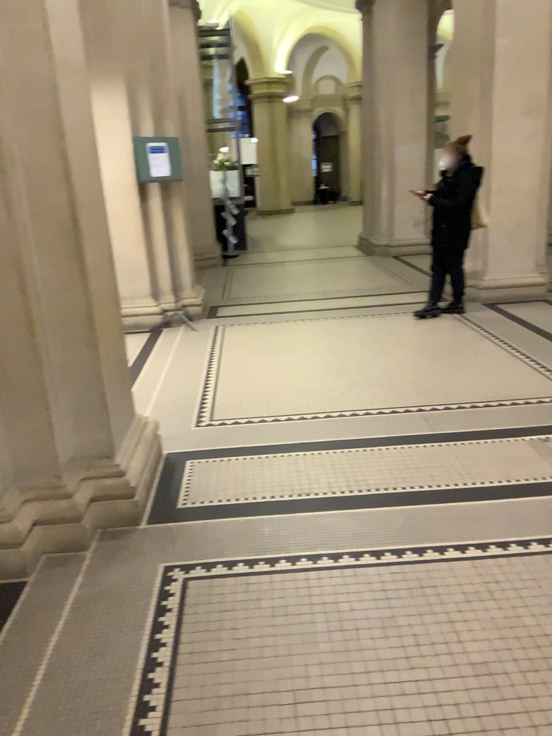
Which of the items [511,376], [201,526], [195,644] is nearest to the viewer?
[195,644]

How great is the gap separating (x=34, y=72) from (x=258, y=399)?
2.35 meters

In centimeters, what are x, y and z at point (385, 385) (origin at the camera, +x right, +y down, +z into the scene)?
(74, 17, 409)

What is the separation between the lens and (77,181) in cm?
236

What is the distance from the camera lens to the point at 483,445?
3.17m

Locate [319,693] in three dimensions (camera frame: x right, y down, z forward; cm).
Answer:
(13, 94, 172)

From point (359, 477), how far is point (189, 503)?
81 centimetres

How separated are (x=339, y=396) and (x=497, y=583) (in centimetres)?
196

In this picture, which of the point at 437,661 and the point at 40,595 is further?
the point at 40,595

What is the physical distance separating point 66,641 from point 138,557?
460 mm

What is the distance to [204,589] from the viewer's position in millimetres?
2166

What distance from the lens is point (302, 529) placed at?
250 centimetres

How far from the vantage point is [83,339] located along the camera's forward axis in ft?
8.46

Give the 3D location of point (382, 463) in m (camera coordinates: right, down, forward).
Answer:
(0.54, 0.52, 3.05)

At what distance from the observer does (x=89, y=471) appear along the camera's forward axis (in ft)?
8.45

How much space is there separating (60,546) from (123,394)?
2.20 feet

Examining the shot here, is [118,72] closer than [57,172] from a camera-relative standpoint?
No

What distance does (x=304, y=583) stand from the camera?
2158 millimetres

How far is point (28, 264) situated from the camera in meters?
2.29

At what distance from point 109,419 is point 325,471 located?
1.07 meters

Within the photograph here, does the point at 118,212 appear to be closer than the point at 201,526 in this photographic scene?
No

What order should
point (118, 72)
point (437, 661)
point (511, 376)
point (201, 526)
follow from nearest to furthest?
point (437, 661) < point (201, 526) < point (118, 72) < point (511, 376)

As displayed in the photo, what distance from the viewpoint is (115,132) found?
2.82 metres
